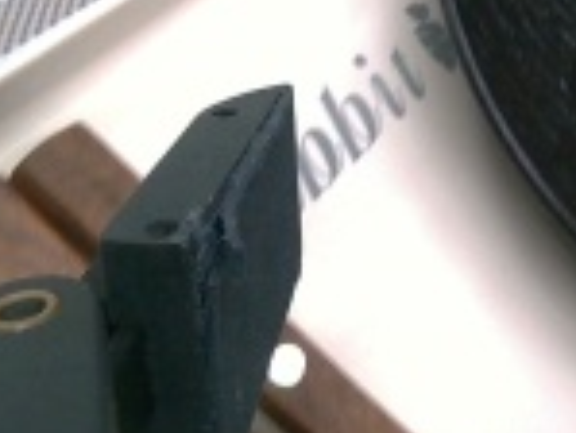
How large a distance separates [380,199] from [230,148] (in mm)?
99

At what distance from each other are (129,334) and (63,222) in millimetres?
89

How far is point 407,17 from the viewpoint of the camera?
0.668 feet

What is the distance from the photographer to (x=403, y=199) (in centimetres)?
18.4

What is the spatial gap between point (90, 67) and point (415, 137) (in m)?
0.07

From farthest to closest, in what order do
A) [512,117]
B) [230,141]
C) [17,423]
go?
[512,117], [230,141], [17,423]

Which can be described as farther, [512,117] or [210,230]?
[512,117]

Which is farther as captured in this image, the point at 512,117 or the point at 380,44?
the point at 380,44

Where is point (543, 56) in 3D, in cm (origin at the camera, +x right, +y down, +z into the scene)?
(5.9, -3.7, 18.5)

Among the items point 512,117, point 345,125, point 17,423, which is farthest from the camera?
point 345,125

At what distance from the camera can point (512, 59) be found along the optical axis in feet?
0.59

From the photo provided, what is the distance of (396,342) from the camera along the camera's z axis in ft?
0.56

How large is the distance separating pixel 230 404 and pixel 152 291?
0.01m

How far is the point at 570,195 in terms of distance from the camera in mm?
165

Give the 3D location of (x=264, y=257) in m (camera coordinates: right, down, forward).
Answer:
(-0.002, 0.004, 0.090)

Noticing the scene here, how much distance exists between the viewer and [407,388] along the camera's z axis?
168mm

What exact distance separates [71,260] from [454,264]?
76 mm

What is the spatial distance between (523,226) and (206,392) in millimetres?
126

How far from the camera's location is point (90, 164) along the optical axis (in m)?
0.16

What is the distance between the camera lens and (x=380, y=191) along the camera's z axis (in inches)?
7.24

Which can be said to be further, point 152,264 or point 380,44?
point 380,44

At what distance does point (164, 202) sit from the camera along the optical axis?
79 mm

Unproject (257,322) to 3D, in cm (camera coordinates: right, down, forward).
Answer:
(-0.3, 1.1, 8.8)
